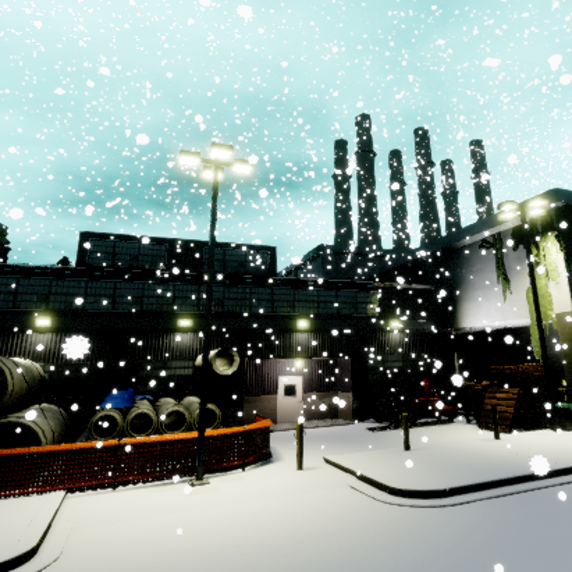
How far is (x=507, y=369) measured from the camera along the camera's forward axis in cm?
2008

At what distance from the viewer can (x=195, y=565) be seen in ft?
27.8

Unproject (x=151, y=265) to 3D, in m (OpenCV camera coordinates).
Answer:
(-7.46, -1.33, 26.55)

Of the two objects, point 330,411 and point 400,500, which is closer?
point 400,500

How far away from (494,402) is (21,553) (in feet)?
59.3

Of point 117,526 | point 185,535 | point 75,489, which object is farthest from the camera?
point 75,489

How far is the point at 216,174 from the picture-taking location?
601 inches

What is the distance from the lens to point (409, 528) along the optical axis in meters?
9.36

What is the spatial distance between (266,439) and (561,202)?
16.5 meters

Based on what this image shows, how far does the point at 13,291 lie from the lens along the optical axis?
21745mm

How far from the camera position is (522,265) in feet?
73.2

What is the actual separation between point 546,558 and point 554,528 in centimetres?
156

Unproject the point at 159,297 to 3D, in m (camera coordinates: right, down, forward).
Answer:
(-6.13, 0.41, 23.46)

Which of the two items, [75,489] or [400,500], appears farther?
[75,489]

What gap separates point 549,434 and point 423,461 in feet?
22.9

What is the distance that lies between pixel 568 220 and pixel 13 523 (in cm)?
2259

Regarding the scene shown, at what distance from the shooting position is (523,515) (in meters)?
9.50

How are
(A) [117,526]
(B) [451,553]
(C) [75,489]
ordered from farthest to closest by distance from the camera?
(C) [75,489], (A) [117,526], (B) [451,553]

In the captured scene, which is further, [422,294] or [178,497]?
[422,294]

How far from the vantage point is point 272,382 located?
1036 inches

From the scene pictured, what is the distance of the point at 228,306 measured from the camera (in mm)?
24380

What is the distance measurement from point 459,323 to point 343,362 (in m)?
7.78

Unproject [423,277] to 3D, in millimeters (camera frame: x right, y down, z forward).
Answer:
(9970, -629, 31102)
